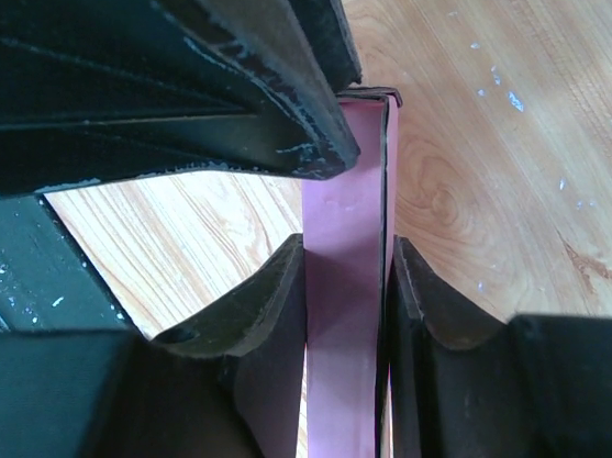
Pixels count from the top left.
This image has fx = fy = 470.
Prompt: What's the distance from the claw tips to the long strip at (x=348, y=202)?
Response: 4 centimetres

